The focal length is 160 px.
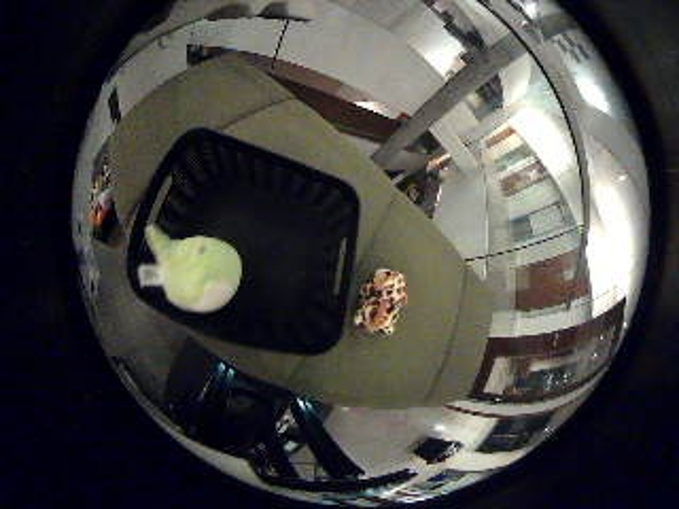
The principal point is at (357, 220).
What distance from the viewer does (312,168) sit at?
26.3 cm

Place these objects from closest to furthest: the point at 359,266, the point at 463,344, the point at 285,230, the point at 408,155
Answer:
the point at 285,230
the point at 359,266
the point at 463,344
the point at 408,155

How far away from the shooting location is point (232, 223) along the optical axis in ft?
0.935

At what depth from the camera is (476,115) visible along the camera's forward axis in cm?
381.2

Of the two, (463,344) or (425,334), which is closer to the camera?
(425,334)

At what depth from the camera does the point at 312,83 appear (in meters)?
3.101

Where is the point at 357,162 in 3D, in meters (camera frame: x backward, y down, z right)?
(-0.544, -0.191, -0.008)

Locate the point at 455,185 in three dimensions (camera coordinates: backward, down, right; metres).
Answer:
(-4.520, -0.977, 3.013)

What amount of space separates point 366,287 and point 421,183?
6.396 m

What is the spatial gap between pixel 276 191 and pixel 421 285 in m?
0.537

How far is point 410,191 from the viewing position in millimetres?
5928

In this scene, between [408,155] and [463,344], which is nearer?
[463,344]

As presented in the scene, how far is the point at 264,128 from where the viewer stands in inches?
15.68

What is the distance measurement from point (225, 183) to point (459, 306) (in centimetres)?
96.4

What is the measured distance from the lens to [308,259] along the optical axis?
34.6 cm

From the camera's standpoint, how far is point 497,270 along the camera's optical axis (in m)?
1.793

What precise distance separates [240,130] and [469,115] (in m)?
6.019

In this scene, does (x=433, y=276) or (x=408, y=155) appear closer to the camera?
(x=433, y=276)

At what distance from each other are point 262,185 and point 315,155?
0.650 ft

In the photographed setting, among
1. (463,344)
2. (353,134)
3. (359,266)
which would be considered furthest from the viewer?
(353,134)

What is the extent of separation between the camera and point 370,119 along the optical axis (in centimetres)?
423.1

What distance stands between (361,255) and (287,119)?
0.497 m

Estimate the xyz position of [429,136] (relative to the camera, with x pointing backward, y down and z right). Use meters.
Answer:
(-4.819, -2.727, 2.386)
